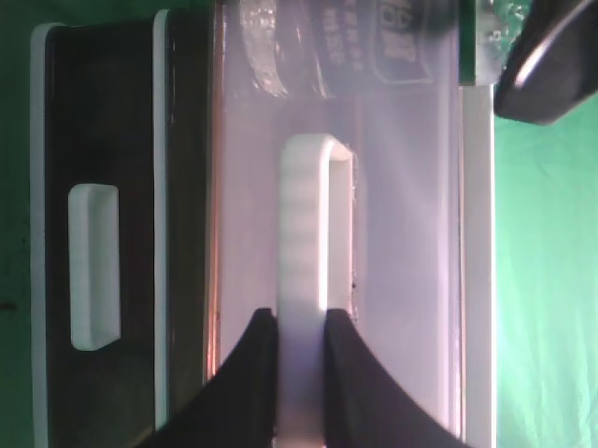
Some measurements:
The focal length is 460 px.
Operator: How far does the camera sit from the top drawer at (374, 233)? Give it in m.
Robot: 0.252
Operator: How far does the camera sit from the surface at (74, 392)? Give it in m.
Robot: 0.301
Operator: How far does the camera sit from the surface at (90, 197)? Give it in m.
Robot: 0.272
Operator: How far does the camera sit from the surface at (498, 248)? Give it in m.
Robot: 0.428
